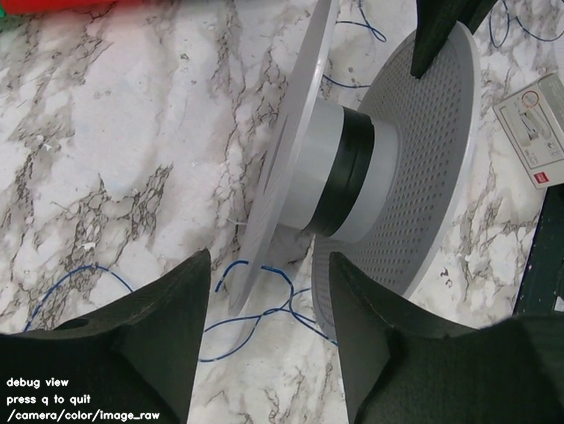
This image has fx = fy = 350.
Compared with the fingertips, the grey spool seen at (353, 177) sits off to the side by 4.3 cm right.
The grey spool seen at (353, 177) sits 18.2 cm from the camera.
